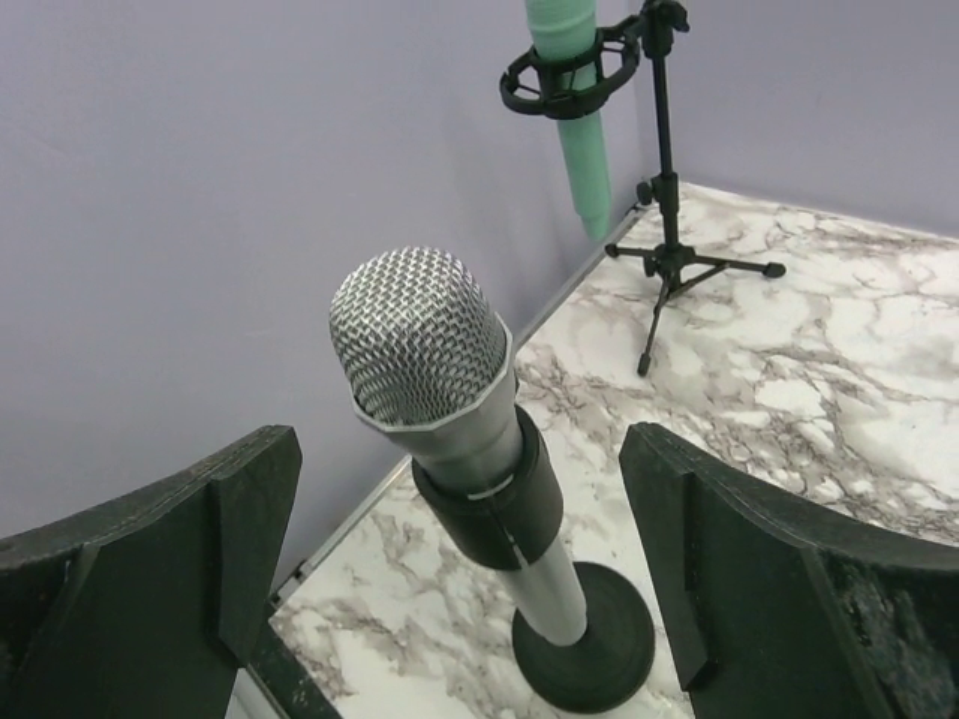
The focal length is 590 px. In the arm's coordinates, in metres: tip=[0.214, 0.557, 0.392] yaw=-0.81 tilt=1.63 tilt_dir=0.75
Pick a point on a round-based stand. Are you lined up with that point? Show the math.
Round-based stand: at (588, 677)
Where the gripper would land if lowered vertically: (501, 518)
Error right in the picture ≈ -0.018 m, after correcting for the viewing angle (in raw pixels, the point is right of the landing spot)
Error up in the picture ≈ 0.036 m, after correcting for the viewing angle (in raw pixels, the point is below the landing spot)
Picture right, in the arm's axes = (cos(yaw), sin(yaw)) = (cos(-0.81), sin(-0.81)) = (0.689, -0.724)
Picture up, in the arm's axes = (-sin(yaw), cos(yaw)) = (0.724, 0.689)
Move = error right × picture right + error up × picture up = -0.018 × (0.689, -0.724) + 0.036 × (0.724, 0.689) = (0.014, 0.038) m
Goal = tip + move = (0.214, 0.557) + (0.014, 0.038) = (0.228, 0.595) m
Distance to move = √(0.014² + 0.038²) = 0.040 m
Lined up (within 0.02 m)? 0.040 ≥ 0.02, so no
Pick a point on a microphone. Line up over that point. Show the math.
Microphone: at (561, 26)
Where the gripper would land if lowered vertically: (501, 518)
Error right in the picture ≈ 0.054 m
Error up in the picture ≈ 0.325 m
Picture right, in the arm's axes = (cos(yaw), sin(yaw)) = (cos(-0.81), sin(-0.81)) = (0.689, -0.724)
Picture up, in the arm's axes = (-sin(yaw), cos(yaw)) = (0.724, 0.689)
Move = error right × picture right + error up × picture up = 0.054 × (0.689, -0.724) + 0.325 × (0.724, 0.689) = (0.273, 0.185) m
Goal = tip + move = (0.214, 0.557) + (0.273, 0.185) = (0.487, 0.742) m
Distance to move = √(0.273² + 0.185²) = 0.330 m
Lined up to begin with (within 0.02 m)? 0.330 ≥ 0.02, so no
